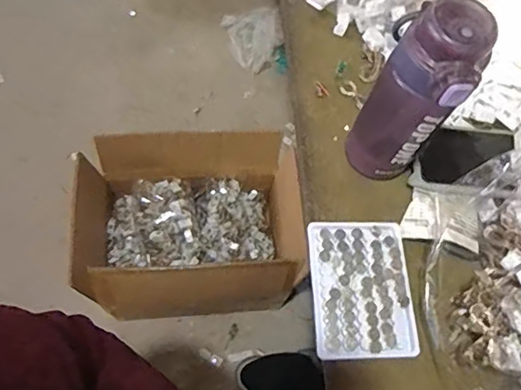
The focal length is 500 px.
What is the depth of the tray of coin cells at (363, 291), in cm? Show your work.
Edges: (363, 222), (363, 359)
True size ~ 13.2 cm
Size in the image = 359 - 222 = 137 px
Distance from the camera = focal length * true size / size in the image = 500 * 13.2 / 137 = 48.2 cm
